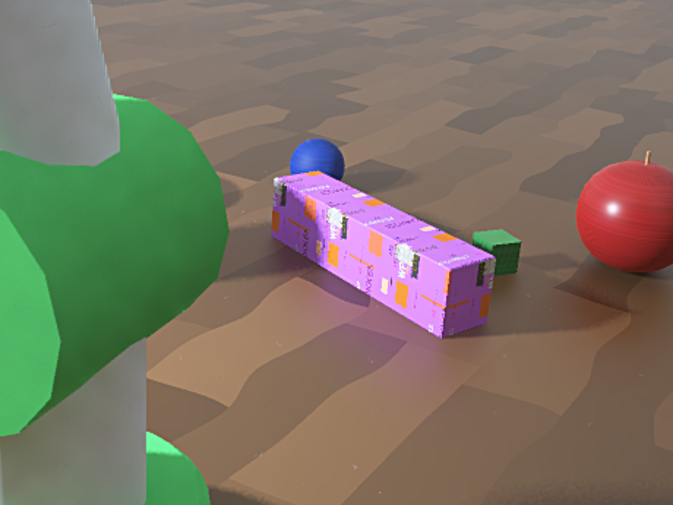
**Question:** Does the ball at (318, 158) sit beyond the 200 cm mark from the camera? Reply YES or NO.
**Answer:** NO

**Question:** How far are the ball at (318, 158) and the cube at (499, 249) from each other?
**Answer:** Just about 18.2 cm.

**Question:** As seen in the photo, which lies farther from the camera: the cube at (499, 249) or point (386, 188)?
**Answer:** It's point (386, 188).

